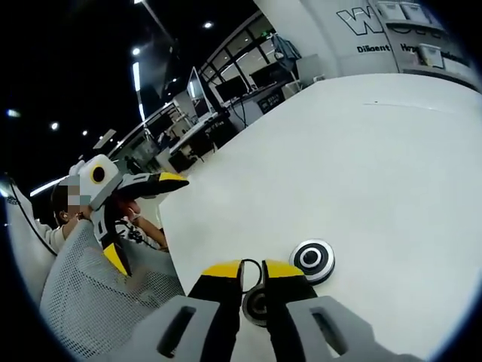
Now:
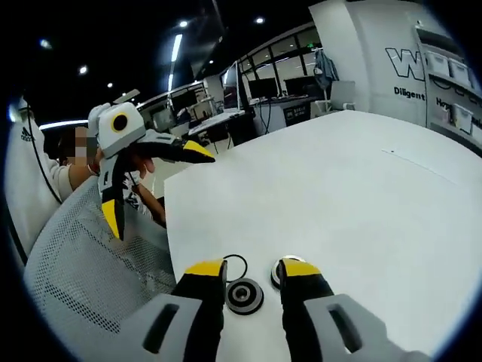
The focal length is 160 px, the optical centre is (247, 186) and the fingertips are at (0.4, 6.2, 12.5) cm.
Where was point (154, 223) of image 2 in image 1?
[158, 251]
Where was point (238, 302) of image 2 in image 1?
[258, 315]
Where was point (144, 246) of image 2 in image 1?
[157, 278]
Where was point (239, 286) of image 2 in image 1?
[257, 294]
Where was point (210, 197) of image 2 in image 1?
[206, 206]
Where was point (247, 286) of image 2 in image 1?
[265, 294]
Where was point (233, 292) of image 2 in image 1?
[252, 303]
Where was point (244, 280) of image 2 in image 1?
[262, 287]
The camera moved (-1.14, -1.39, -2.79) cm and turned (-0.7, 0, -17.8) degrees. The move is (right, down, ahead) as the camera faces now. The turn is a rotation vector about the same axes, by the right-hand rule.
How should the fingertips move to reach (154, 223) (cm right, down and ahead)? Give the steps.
In image 1: (158, 251)
Lens distortion: too large to triangulate
Depth ≈ 28.8 cm
Right of the camera ≈ -19.5 cm
Down from the camera ≈ 7.8 cm
From the fingertips = (right, down, depth) − fingertips = (-19.5, 7.8, 28.8) − (0.4, 6.2, 12.5) = (-19.9, 1.6, 16.3) cm
Would the fingertips close on that exact spot? no
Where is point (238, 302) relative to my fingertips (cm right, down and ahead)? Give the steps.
In image 1: (258, 315)
Lens distortion: too large to triangulate
Depth ≈ 13.2 cm
Right of the camera ≈ -1.0 cm
Down from the camera ≈ 11.9 cm
From the fingertips = (right, down, depth) − fingertips = (-1.0, 11.9, 13.2) − (0.4, 6.2, 12.5) = (-1.4, 5.7, 0.7) cm
Would the fingertips close on that exact spot? no
